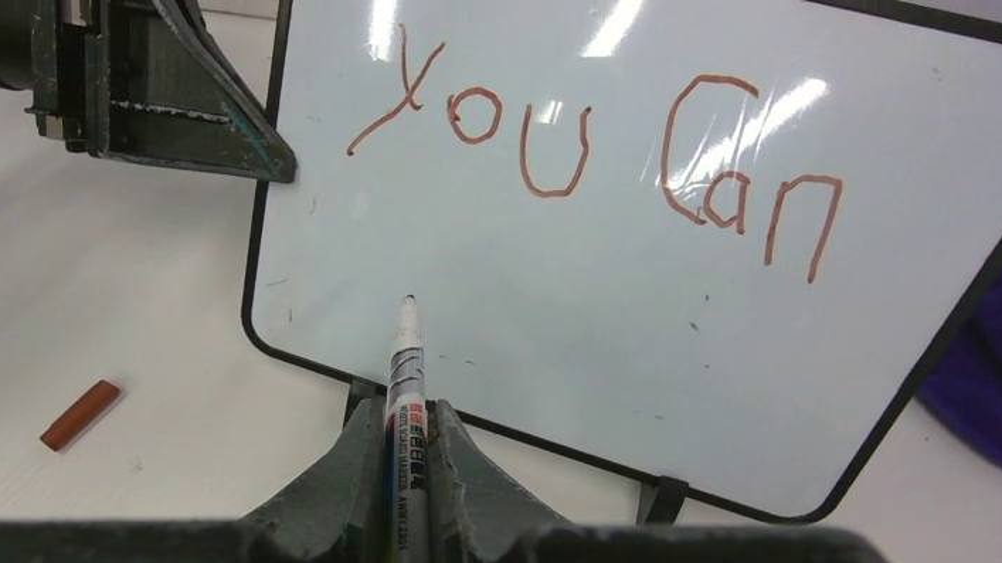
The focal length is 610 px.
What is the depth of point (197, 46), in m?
0.251
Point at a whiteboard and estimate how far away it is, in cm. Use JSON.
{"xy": [689, 350], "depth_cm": 26.5}
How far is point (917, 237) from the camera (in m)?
0.228
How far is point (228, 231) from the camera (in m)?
0.380
